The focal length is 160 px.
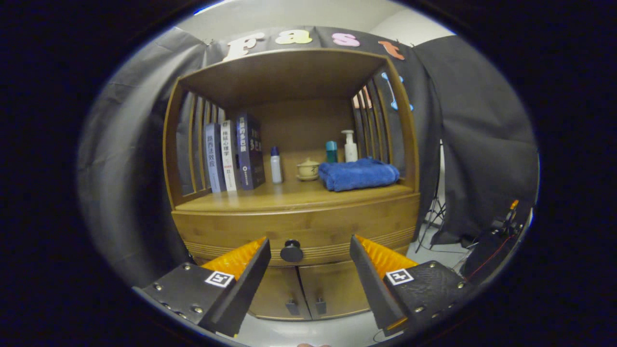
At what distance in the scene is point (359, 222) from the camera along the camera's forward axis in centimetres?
27.2

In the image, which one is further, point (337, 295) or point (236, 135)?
point (236, 135)

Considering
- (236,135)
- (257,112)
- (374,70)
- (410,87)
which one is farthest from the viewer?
(410,87)

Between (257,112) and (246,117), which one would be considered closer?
(246,117)

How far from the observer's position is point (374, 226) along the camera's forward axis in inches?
10.86

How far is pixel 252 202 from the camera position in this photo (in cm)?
30.2

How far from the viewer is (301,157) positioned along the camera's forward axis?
612 millimetres

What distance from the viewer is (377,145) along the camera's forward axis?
0.479 metres

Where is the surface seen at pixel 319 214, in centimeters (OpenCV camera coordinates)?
(1.3, 6.7, 26.2)

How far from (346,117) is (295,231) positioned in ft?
1.825

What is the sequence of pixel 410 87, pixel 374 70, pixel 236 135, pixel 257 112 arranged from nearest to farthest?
pixel 374 70 → pixel 236 135 → pixel 257 112 → pixel 410 87

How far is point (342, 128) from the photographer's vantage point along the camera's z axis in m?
0.611

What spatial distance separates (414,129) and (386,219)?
22.2 cm

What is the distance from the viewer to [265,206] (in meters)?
0.277

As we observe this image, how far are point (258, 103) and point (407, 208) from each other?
0.622 meters

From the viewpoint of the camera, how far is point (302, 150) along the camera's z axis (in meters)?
0.609

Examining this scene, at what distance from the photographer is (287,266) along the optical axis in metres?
0.270

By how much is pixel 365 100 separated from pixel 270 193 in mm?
481

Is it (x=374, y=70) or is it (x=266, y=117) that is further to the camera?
(x=266, y=117)

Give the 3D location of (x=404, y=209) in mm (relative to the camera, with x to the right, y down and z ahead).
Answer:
(190, 71, 279)

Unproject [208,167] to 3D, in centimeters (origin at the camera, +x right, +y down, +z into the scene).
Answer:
(-32.5, -4.3, 41.9)

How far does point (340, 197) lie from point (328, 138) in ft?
1.266

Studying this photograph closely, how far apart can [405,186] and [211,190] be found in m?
0.548
